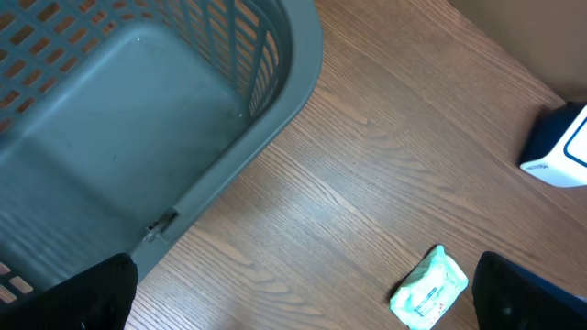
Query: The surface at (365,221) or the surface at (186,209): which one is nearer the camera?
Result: surface at (186,209)
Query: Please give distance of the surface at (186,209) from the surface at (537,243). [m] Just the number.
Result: 0.588
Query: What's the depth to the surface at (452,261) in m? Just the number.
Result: 0.469
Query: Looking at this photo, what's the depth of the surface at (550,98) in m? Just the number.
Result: 0.518
